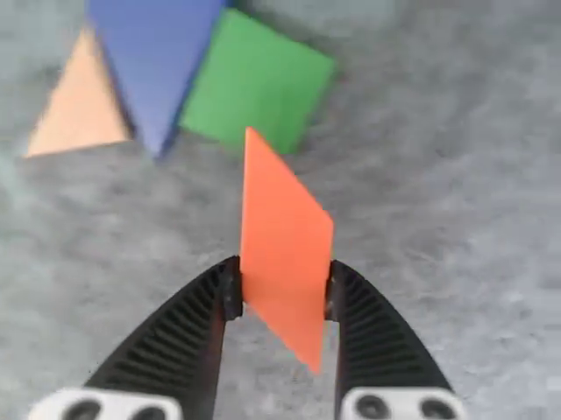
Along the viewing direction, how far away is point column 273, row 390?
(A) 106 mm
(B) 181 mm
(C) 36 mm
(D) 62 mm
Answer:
B
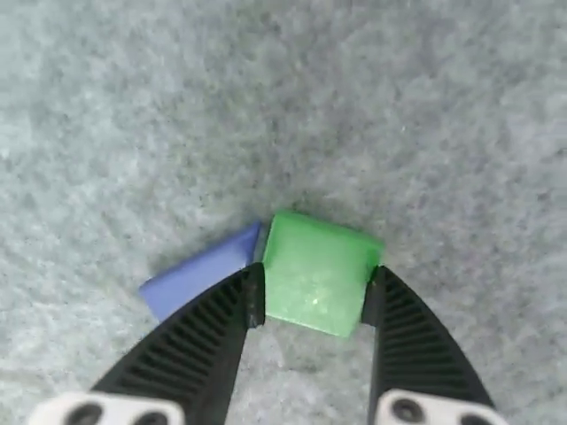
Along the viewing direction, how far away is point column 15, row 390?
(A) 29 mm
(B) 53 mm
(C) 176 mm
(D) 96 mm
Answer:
C
